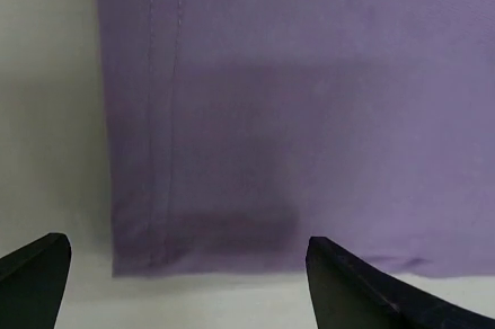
In this wrist-cam shot, is the purple cloth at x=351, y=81 on the left or the right side of the fingers?
right

How far is it, along the gripper's heading, from the fingertips to the purple cloth, in inches?
about 1.0 in

